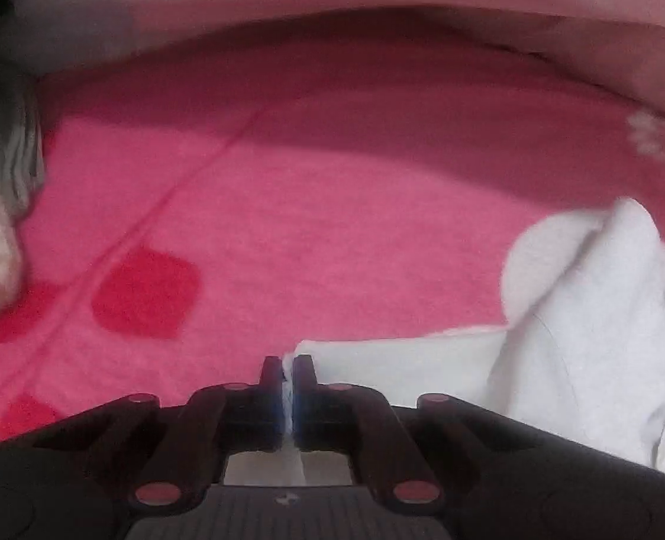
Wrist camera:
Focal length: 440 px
> Work out how far pixel (336, 99) is from the camera's viewpoint. Tell me briefly.
Somewhere near 24.6cm.
> Work out how far pixel (512, 214) is from the camera's viewpoint. Tell me briefly.
Somewhere near 21.1cm.
> Work out how far pixel (24, 76) is from the camera's viewpoint. Tell me briefly.
Somewhere near 22.0cm.
> Work out how far pixel (621, 0) is from the camera's viewpoint. Tell me briefly.
Somewhere near 12.6cm.
> Work out how far pixel (193, 73) is from the camera's viewpoint. Tell me briefly.
Somewhere near 25.8cm.
